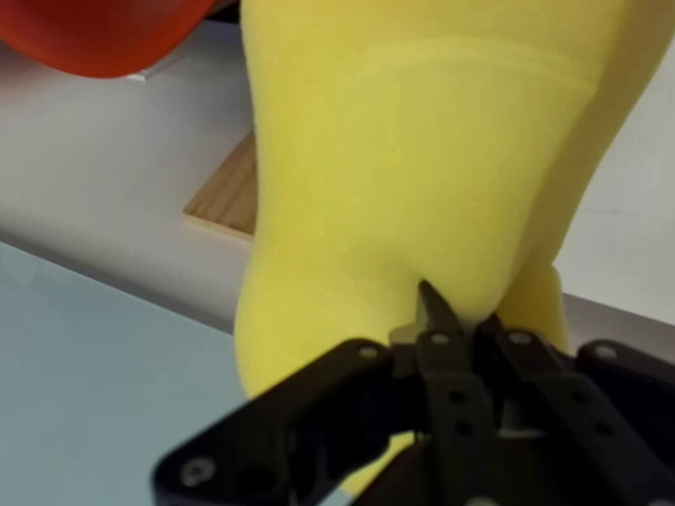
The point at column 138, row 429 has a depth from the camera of 50.6 centimeters.
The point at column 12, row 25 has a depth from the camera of 58.7 centimeters.
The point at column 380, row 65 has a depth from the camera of 14.4 centimeters.
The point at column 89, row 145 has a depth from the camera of 90.9 centimeters.
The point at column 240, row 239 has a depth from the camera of 70.1 centimeters.
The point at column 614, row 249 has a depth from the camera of 43.7 centimeters.
